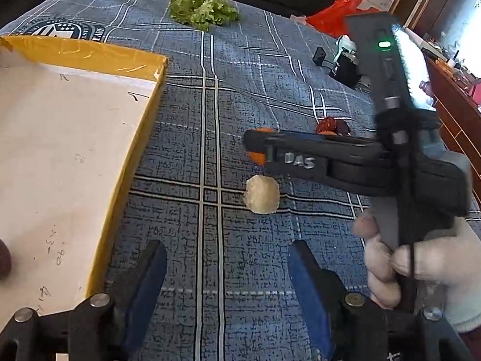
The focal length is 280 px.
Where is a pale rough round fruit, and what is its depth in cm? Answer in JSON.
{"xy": [262, 188], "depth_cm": 20.6}
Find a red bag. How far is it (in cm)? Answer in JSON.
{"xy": [329, 21], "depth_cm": 107.8}
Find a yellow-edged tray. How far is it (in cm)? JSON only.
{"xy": [34, 134], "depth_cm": 19.8}
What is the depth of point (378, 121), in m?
0.121
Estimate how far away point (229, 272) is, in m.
0.180
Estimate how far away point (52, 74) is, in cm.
25.3
